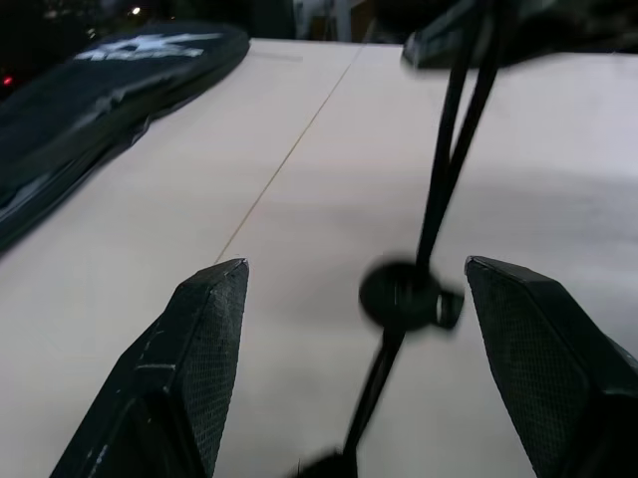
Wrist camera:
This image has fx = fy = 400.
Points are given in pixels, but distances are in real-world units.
The distance from the spot at (140, 94) to the spot at (122, 41) is 0.179 m.
The distance from the spot at (495, 337) to the spot at (316, 89) is 0.434 m.
The distance from the spot at (103, 52) to the spot at (176, 431) is 0.586 m.
